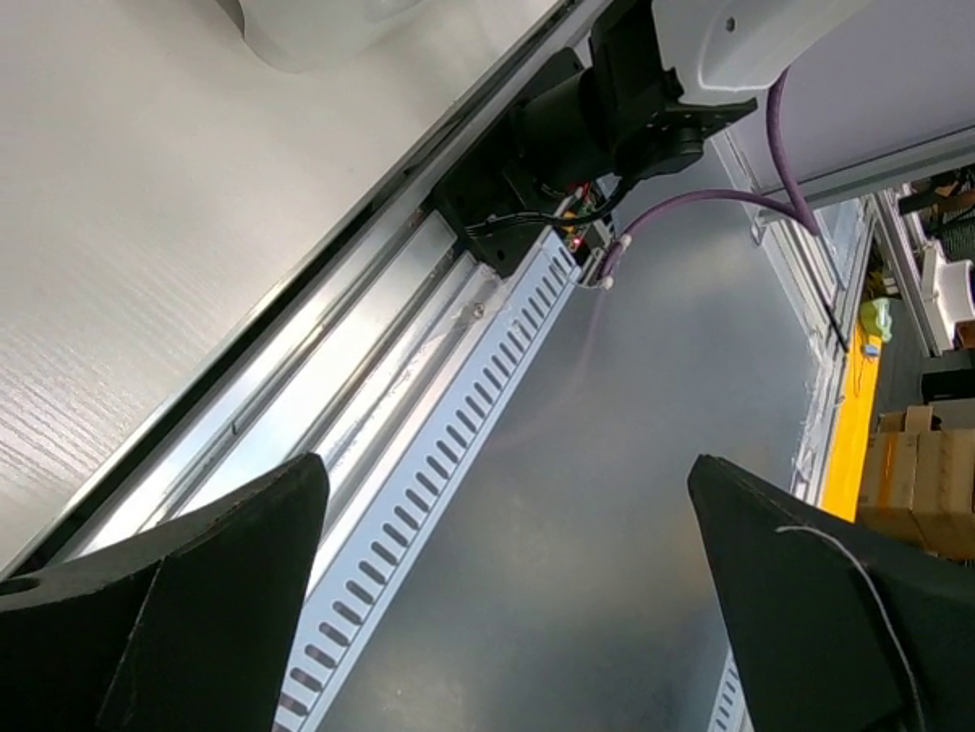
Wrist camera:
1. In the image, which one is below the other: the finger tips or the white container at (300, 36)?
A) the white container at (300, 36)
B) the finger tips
B
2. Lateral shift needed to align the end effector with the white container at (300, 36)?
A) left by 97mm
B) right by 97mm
A
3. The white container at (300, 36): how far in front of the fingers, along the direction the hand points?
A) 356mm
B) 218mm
B
